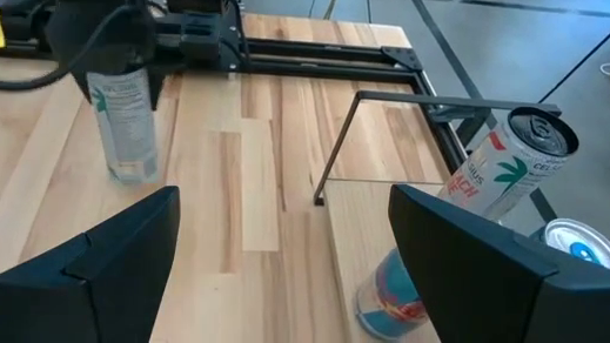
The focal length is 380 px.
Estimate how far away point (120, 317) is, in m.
0.070
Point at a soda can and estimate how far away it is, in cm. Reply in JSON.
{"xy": [521, 154], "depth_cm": 30.1}
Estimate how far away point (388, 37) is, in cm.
74.7
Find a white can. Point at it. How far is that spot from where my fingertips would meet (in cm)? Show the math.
Where the fingertips would meet: pixel (289, 199), depth: about 10.9 cm
White can: pixel (119, 92), depth: about 33.5 cm
Ahead = object depth - fingertip depth = 33.5 - 10.9 = 22.6 cm
Right of the fingertips: about -12.8 cm
Down from the fingertips: about -5.5 cm
Straight-line distance = sqrt(ahead^2 + right^2 + down^2) = sqrt(22.6^2 + (-12.8)^2 + (-5.5)^2) = 26.5 cm
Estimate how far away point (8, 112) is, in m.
0.519
